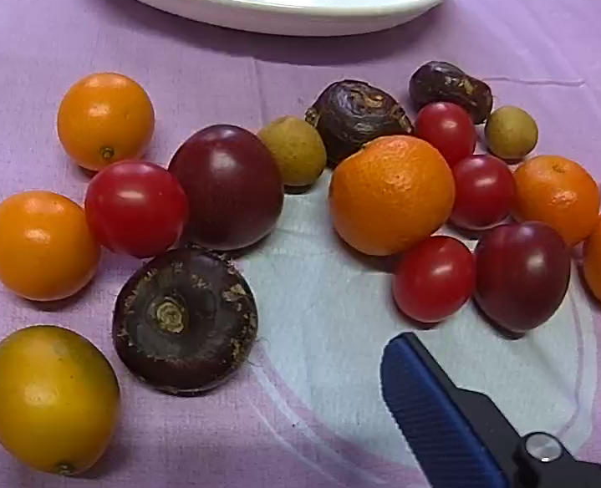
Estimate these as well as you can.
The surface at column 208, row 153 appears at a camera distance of 6.3 in.
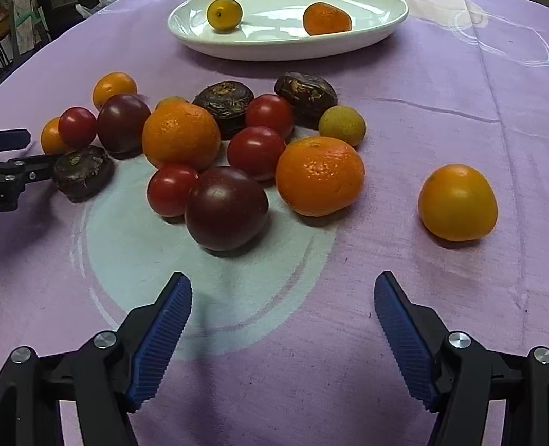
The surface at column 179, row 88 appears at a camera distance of 9.5 in.
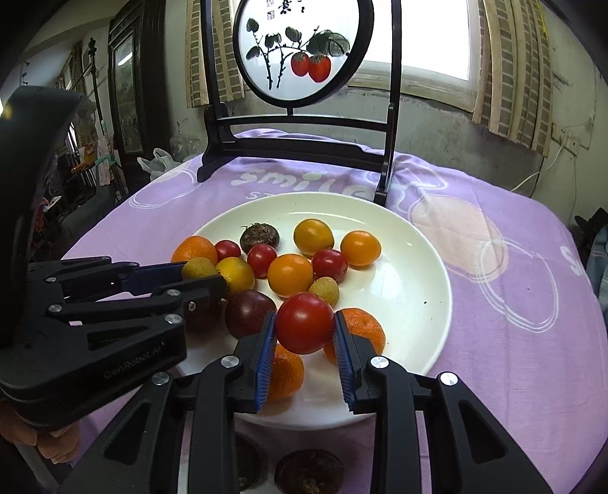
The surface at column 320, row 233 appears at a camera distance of 8.7 in.
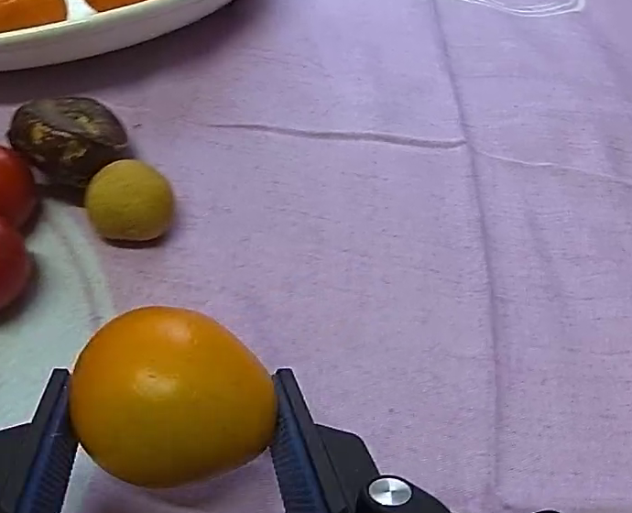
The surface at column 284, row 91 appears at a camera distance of 8.9 in.
